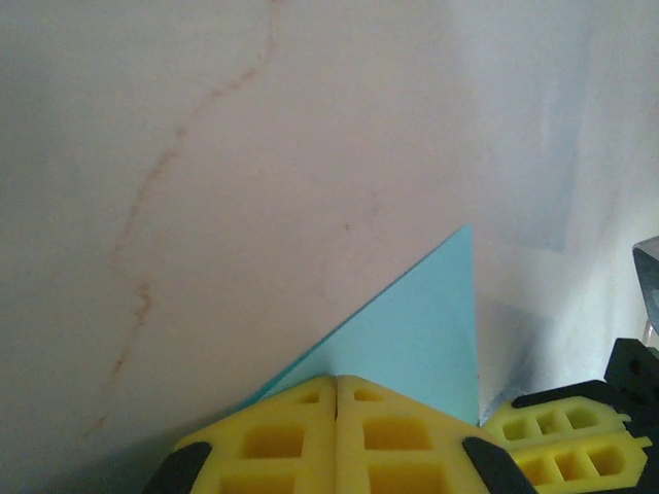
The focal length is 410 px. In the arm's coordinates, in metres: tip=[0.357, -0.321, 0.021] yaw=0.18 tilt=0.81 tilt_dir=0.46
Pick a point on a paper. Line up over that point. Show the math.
Paper: pixel (412, 329)
Where the gripper would land: (329, 392)
Gap right in the image ≈ 0.032 m
Gap up in the image ≈ 0.005 m
Image right, in the arm's axes = (cos(yaw), sin(yaw)) = (cos(0.18), sin(0.18)) = (0.984, 0.179)
Image up, in the arm's axes = (-sin(yaw), cos(yaw)) = (-0.179, 0.984)
Move = gap right * image right + gap up * image up = 0.032 * (0.984, 0.179) + 0.005 * (-0.179, 0.984) = (0.031, 0.011) m
Target = tip + move = (0.357, -0.321) + (0.031, 0.011) = (0.388, -0.310) m
Length of the move = sqrt(0.031^2 + 0.011^2) = 0.033 m
Lined up already (within 0.02 m)? 0.033 >= 0.02, so no
